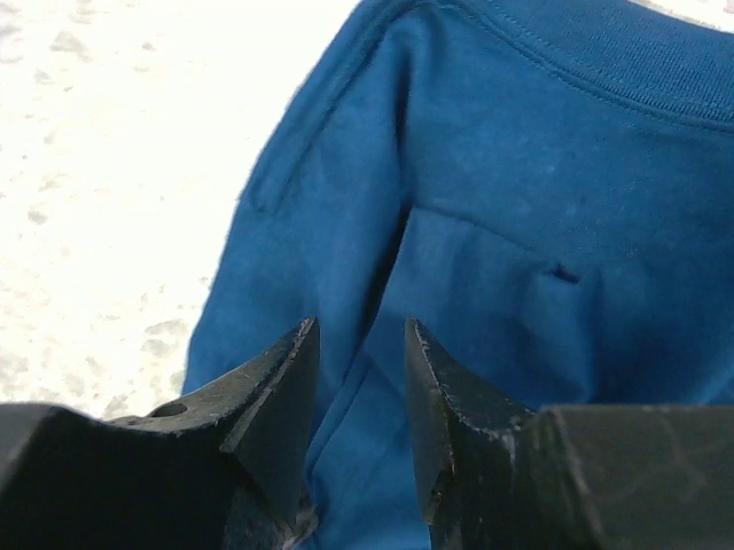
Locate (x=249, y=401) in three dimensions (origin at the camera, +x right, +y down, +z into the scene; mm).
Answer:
(-23, 23, 81)

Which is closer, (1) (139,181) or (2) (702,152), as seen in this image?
(2) (702,152)

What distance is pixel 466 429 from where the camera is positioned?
0.199 ft

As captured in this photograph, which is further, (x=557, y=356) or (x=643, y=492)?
(x=557, y=356)

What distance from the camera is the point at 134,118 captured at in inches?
8.82

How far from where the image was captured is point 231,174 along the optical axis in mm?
210

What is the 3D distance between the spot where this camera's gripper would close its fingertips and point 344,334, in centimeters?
2.9

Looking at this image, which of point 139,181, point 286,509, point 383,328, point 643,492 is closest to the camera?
point 643,492

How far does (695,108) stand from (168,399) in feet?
0.956

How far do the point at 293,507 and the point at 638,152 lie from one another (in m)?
0.146

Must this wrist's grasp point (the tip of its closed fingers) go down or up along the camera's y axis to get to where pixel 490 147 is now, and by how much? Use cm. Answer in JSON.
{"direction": "up", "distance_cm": 6.3}

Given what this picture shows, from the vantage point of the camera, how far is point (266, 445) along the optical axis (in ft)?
0.276

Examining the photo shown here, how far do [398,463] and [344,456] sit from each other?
24 mm

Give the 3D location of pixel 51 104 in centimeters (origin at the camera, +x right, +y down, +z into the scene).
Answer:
(-17.9, -9.2, 24.5)

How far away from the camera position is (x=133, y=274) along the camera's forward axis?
0.255 meters

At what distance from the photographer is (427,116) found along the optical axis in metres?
0.159

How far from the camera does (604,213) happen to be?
15.1cm

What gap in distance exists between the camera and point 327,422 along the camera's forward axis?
196mm

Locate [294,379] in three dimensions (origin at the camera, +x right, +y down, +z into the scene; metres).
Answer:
(-0.020, 0.026, 0.110)

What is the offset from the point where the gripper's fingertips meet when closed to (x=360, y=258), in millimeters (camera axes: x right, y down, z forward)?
(0, -24, 17)

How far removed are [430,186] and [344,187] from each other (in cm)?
3.2

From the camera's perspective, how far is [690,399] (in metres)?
0.148

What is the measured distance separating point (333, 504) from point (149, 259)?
6.30 inches

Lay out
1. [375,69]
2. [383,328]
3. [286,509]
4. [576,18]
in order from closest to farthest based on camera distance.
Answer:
[286,509] → [576,18] → [375,69] → [383,328]

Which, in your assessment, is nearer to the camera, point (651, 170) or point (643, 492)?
point (643, 492)

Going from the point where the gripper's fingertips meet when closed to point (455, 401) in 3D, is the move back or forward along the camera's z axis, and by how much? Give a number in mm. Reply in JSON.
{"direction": "back", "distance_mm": 70}

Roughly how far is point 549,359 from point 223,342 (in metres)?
0.161
